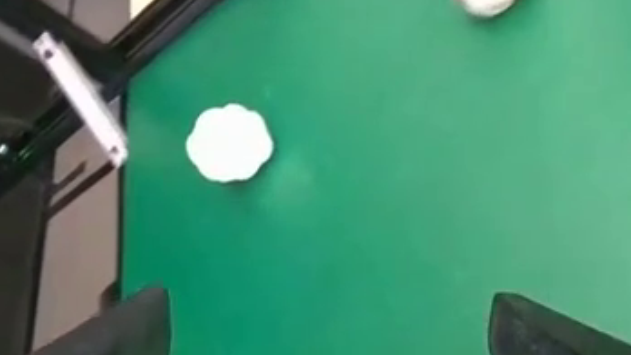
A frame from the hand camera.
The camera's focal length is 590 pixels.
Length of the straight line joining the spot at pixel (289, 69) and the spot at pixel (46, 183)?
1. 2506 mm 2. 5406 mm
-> 1
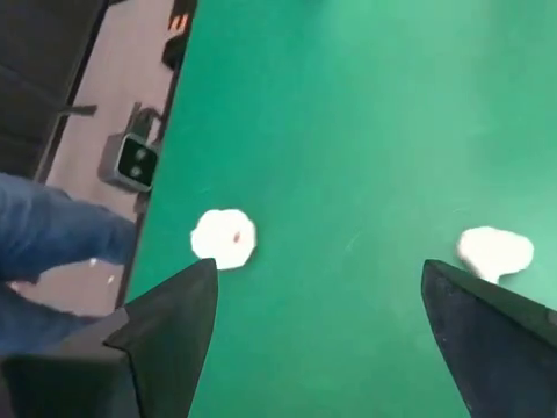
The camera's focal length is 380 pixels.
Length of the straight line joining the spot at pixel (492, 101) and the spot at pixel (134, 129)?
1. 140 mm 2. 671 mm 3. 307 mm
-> 3
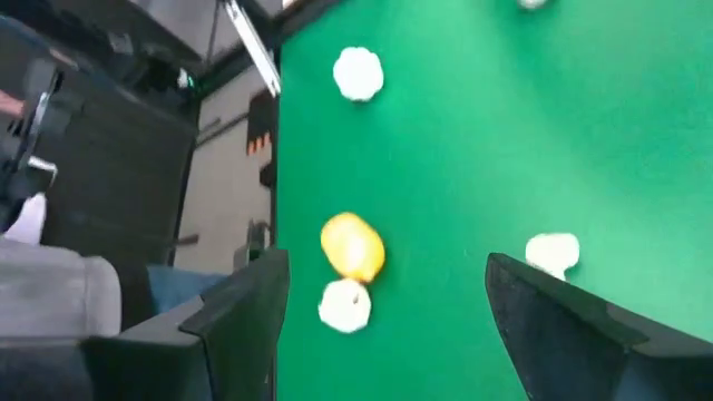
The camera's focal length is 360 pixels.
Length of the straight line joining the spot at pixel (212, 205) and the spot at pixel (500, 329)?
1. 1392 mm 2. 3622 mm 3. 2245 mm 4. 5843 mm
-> 3
